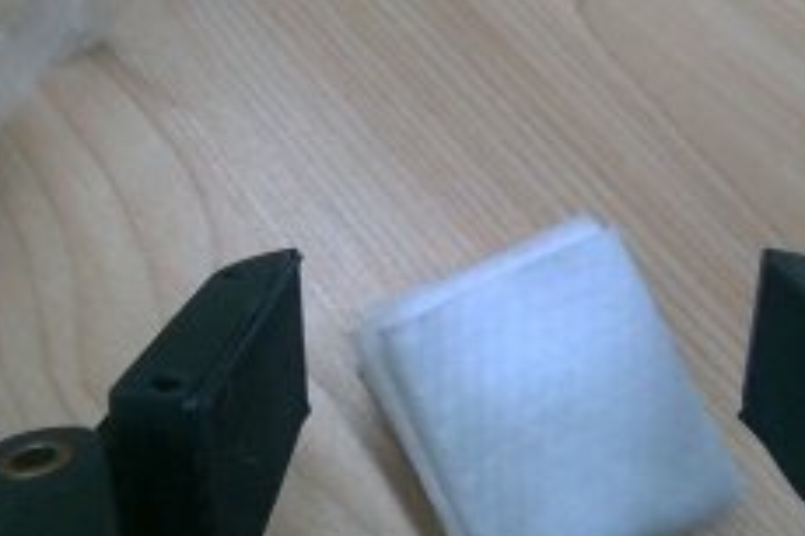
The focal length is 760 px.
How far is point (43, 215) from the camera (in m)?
0.147
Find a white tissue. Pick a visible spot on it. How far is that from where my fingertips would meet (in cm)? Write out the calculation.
Where the fingertips would meet: at (524, 296), depth: about 11.2 cm
White tissue: at (523, 376), depth: about 11.4 cm
Forward = object depth - fingertip depth = 11.4 - 11.2 = 0.2 cm
Right of the fingertips: about 0.0 cm
Down from the fingertips: about 1.2 cm
Distance = sqrt(forward^2 + right^2 + down^2) = sqrt(0.2^2 + 0.0^2 + 1.2^2) = 1.2 cm
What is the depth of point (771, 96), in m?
0.171
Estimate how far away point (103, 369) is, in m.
0.133
